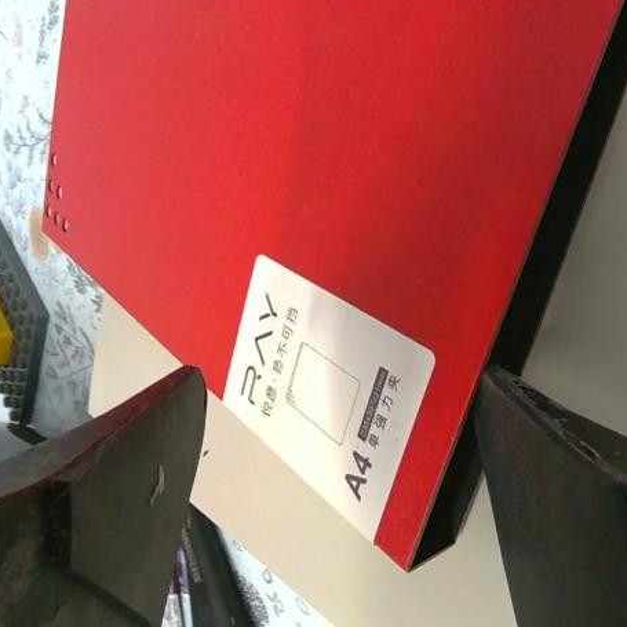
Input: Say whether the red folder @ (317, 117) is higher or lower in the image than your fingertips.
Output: In the image, the red folder @ (317, 117) appears higher than the fingertips.
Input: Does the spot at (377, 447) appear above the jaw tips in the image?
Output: No.
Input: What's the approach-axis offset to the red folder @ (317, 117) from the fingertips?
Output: Close to 78 millimeters.
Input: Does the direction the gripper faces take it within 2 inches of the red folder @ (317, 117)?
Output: yes
